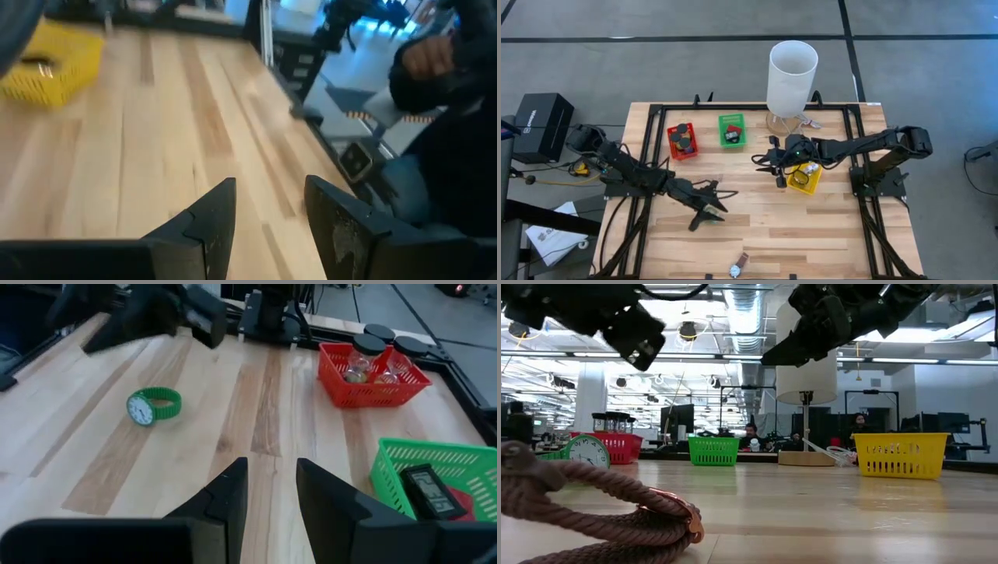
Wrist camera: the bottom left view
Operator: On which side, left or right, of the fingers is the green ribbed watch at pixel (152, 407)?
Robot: left
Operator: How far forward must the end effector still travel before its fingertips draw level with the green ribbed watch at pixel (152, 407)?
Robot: Approximately 8.4 in.
